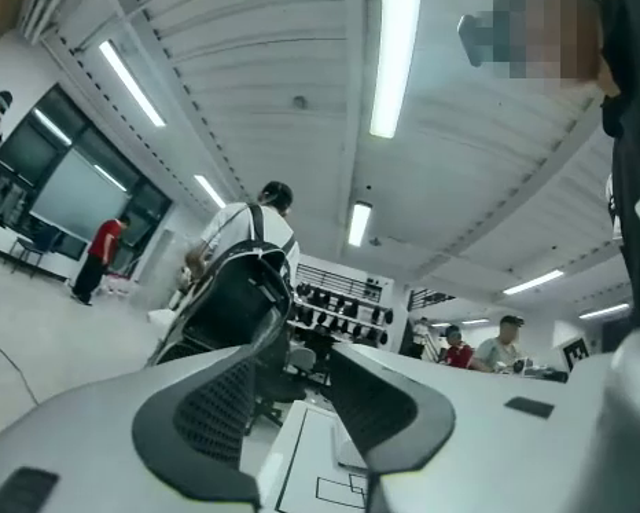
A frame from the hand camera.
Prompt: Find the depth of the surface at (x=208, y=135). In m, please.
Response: ~2.36 m

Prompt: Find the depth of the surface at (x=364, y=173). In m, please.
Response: ~2.50 m

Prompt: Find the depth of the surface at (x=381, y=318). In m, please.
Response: ~3.99 m

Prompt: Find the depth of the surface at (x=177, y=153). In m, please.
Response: ~2.92 m

